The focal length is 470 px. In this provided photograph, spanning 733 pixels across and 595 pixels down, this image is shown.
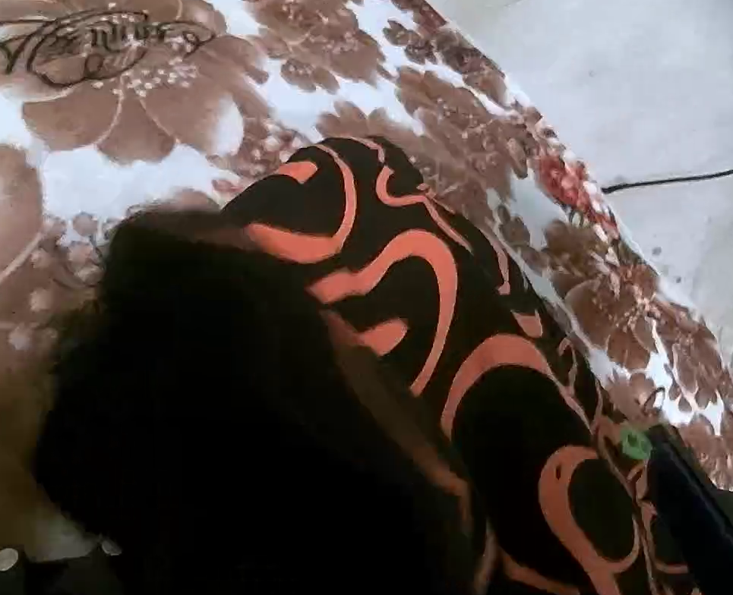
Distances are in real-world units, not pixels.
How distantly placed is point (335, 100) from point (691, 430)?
63.9 centimetres

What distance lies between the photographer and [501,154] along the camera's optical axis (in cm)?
57.1

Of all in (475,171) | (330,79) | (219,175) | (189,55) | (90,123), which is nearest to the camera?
(90,123)

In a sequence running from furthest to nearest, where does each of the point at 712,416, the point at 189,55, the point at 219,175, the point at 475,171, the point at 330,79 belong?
the point at 712,416, the point at 475,171, the point at 330,79, the point at 189,55, the point at 219,175

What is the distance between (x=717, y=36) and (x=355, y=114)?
65.5 centimetres

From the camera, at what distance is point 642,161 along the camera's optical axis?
2.186 feet

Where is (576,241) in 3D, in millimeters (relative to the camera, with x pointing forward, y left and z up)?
(551, -266, 74)

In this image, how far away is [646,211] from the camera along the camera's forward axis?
689 mm

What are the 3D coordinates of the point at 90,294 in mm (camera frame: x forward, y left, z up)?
(155, 106, 2)

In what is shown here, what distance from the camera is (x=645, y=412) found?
500 millimetres

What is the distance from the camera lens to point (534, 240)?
53.3 cm

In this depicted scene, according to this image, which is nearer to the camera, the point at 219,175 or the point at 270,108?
the point at 219,175

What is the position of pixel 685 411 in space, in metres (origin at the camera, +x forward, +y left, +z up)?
(0.546, -0.458, -0.167)

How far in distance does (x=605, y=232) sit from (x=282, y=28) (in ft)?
1.862

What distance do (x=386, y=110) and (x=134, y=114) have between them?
0.910 ft

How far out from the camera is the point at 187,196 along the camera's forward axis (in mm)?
216

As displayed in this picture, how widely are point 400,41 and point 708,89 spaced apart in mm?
515

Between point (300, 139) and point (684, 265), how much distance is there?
0.708 metres

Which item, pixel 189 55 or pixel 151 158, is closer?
pixel 151 158

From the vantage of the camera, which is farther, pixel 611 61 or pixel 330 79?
pixel 611 61

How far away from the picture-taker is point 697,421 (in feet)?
1.834

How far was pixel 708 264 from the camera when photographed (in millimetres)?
656

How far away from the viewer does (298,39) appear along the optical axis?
39.2cm
